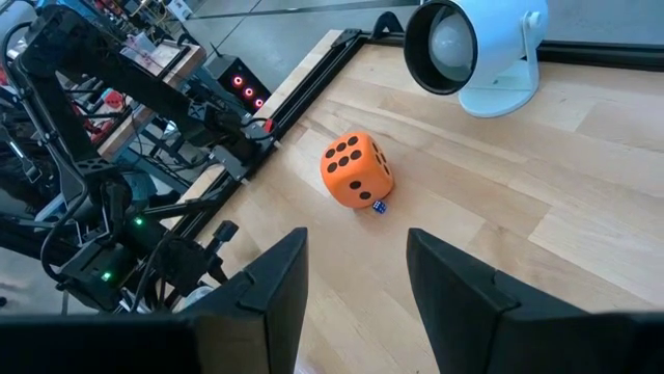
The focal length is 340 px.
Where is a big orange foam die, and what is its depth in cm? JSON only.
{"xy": [356, 171], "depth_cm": 44.9}
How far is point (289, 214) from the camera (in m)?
0.595
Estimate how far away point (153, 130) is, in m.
3.217
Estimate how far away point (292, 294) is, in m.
0.077
